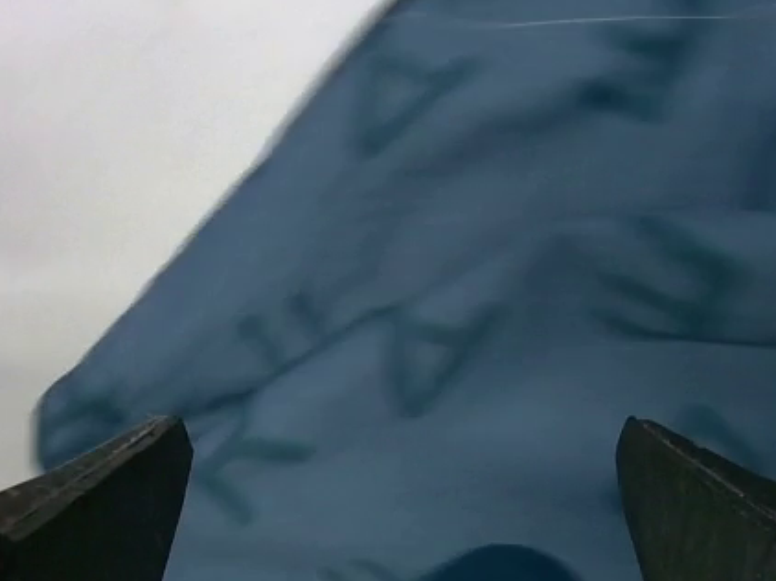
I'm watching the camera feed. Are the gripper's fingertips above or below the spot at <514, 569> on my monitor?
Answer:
In the frame, the gripper's fingertips are above the spot at <514, 569>.
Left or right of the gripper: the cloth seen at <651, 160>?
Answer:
For the cloth seen at <651, 160>, it's right.
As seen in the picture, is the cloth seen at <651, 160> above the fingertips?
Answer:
Yes.
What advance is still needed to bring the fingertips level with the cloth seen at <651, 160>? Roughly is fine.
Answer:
About 15 centimetres, forward only.
